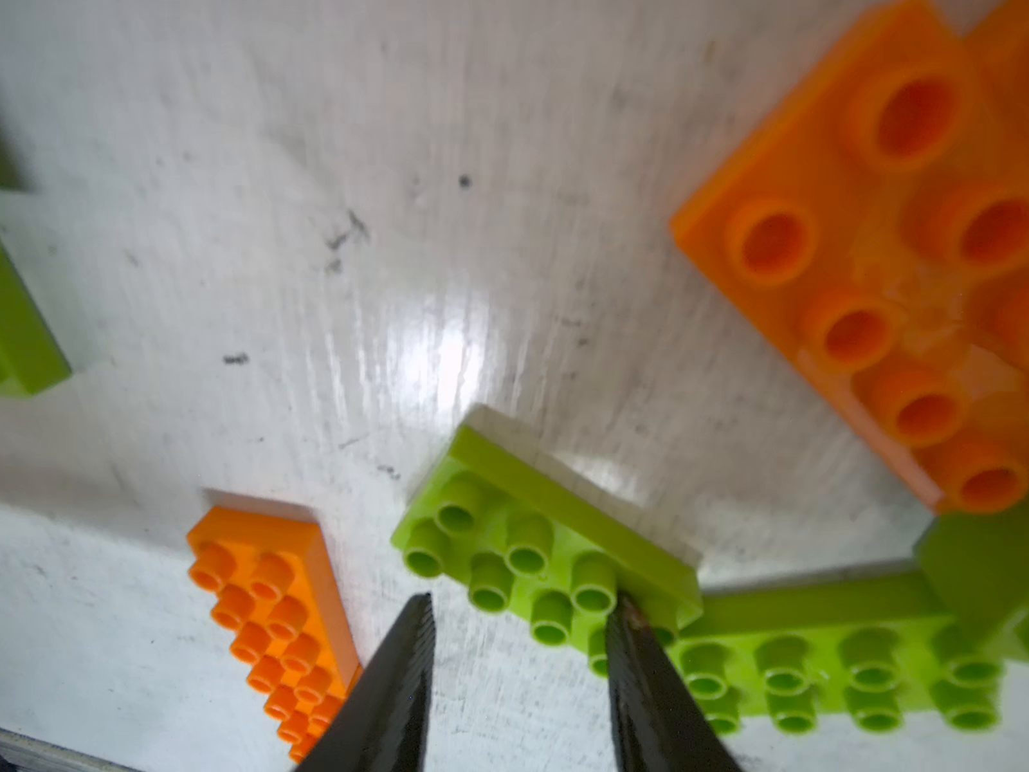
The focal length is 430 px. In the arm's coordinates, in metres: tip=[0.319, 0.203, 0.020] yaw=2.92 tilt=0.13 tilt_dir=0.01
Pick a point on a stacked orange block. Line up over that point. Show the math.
Stacked orange block: pixel (935, 268)
Where the gripper would land: (518, 603)
Offset right in the image ≈ 0.054 m
Offset up in the image ≈ 0.075 m
Image right, in the arm's axes = (cos(yaw), sin(yaw)) = (cos(2.92), sin(2.92)) = (-0.976, 0.220)
Image up, in the arm's axes = (-sin(yaw), cos(yaw)) = (-0.220, -0.976)
Move = offset right × image right + offset up × image up = 0.054 × (-0.976, 0.220) + 0.075 × (-0.220, -0.976) = (-0.069, -0.061) m
New position = tip + move = (0.319, 0.203) + (-0.069, -0.061) = (0.250, 0.142) m
Distance to move = √((-0.069)² + (-0.061)²) = 0.092 m
Lined up to begin with (within 0.02 m)? 0.092 ≥ 0.02, so no
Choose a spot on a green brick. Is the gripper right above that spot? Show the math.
Green brick: pixel (533, 567)
Where the gripper would land: (518, 603)
Offset right in the image ≈ 0.004 m
Offset up in the image ≈ 0.015 m
Image right, in the arm's axes = (cos(yaw), sin(yaw)) = (cos(2.92), sin(2.92)) = (-0.976, 0.220)
Image up, in the arm's axes = (-sin(yaw), cos(yaw)) = (-0.220, -0.976)
Move = offset right × image right + offset up × image up = 0.004 × (-0.976, 0.220) + 0.015 × (-0.220, -0.976) = (-0.007, -0.014) m
New position = tip + move = (0.319, 0.203) + (-0.007, -0.014) = (0.312, 0.189) m
Distance to move = √((-0.007)² + (-0.014)²) = 0.016 m
Lined up (within 0.02 m)? 0.016 < 0.02, so yes
